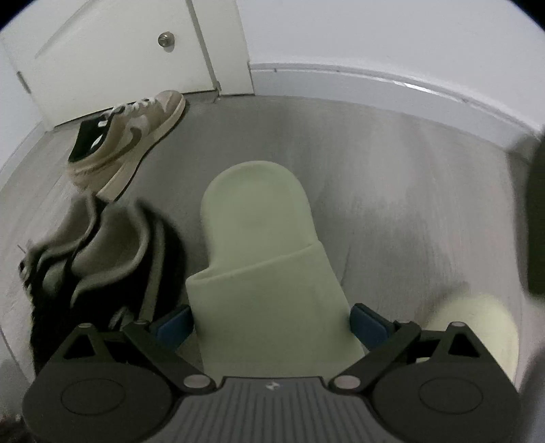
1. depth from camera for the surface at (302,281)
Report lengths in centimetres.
12.3cm
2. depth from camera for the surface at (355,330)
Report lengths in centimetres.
11.1cm
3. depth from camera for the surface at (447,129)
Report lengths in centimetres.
25.5cm
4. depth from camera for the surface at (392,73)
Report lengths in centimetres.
25.7cm
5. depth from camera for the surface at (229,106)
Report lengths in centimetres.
34.6cm
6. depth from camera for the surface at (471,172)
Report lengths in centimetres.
21.5cm
